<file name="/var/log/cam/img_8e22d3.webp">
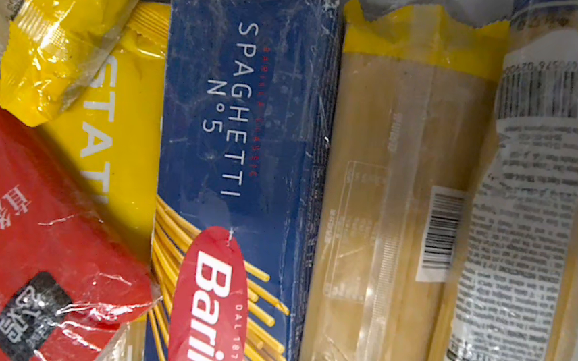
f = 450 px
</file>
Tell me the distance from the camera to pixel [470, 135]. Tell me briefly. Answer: Looking through the camera, pixel [470, 135] is about 185mm away.
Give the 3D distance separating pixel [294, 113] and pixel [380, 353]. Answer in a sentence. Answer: The segment joining pixel [294, 113] and pixel [380, 353] has a length of 100mm.
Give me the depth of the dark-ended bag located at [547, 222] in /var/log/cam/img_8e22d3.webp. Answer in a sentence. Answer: The depth of the dark-ended bag located at [547, 222] in /var/log/cam/img_8e22d3.webp is 163mm.
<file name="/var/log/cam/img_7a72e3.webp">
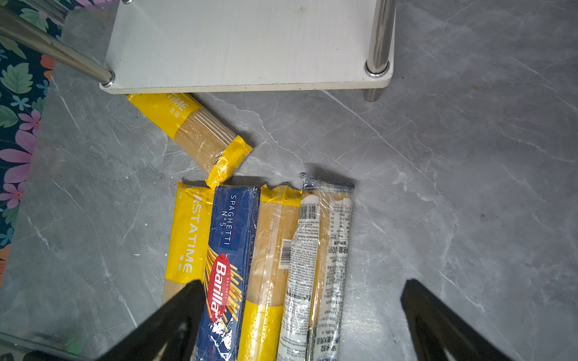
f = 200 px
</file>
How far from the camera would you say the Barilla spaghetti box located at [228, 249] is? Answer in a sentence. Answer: Seen from the camera, the Barilla spaghetti box located at [228, 249] lies at a depth of 295mm.
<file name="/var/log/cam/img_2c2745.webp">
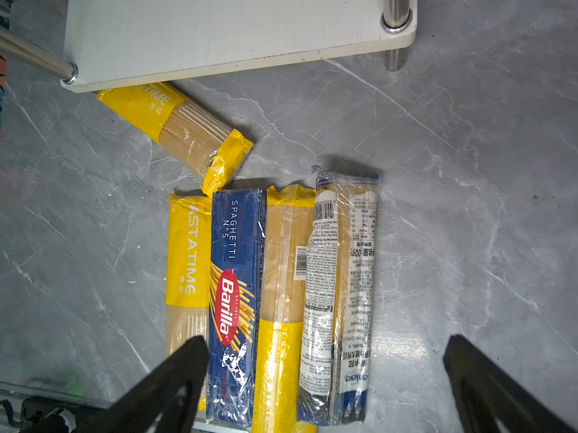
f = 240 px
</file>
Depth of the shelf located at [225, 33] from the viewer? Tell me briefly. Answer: The shelf located at [225, 33] is at a depth of 303mm.
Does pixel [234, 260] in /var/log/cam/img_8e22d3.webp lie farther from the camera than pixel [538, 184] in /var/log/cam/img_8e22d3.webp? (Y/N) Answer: Y
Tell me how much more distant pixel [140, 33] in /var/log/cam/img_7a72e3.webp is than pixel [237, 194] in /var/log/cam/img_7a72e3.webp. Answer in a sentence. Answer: Pixel [140, 33] in /var/log/cam/img_7a72e3.webp sits deeper in the scene than pixel [237, 194] in /var/log/cam/img_7a72e3.webp, by 55mm.
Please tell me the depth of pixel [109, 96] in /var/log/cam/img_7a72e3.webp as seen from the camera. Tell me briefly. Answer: The range from the camera to pixel [109, 96] in /var/log/cam/img_7a72e3.webp is 453mm.
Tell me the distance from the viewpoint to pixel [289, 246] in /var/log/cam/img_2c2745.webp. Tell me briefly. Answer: From the lens, pixel [289, 246] in /var/log/cam/img_2c2745.webp is about 298mm away.
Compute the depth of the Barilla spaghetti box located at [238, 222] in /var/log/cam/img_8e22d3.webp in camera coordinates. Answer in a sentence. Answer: In camera coordinates, the Barilla spaghetti box located at [238, 222] in /var/log/cam/img_8e22d3.webp has a depth of 192mm.
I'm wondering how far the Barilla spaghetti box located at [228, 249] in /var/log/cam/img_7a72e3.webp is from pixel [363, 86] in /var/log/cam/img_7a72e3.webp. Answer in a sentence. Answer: Measured point to point, pixel [363, 86] in /var/log/cam/img_7a72e3.webp and the Barilla spaghetti box located at [228, 249] in /var/log/cam/img_7a72e3.webp are 285mm apart.
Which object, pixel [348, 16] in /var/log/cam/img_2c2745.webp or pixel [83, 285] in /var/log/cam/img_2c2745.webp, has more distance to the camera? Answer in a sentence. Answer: For pixel [348, 16] in /var/log/cam/img_2c2745.webp versus pixel [83, 285] in /var/log/cam/img_2c2745.webp, the deeper object is pixel [83, 285] in /var/log/cam/img_2c2745.webp.
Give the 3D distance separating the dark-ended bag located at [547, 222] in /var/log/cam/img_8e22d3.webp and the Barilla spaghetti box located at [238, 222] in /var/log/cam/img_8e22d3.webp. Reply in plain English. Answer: Straight-line distance, the dark-ended bag located at [547, 222] in /var/log/cam/img_8e22d3.webp to the Barilla spaghetti box located at [238, 222] in /var/log/cam/img_8e22d3.webp: 120mm.
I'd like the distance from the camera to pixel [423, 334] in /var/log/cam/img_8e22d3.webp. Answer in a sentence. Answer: From the look of it, pixel [423, 334] in /var/log/cam/img_8e22d3.webp is 187mm from the camera.
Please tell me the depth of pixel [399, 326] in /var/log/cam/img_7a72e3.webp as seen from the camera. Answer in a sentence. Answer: From the look of it, pixel [399, 326] in /var/log/cam/img_7a72e3.webp is 267mm from the camera.
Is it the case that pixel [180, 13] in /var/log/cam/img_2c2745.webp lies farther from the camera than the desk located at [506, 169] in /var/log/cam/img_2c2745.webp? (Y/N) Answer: Y
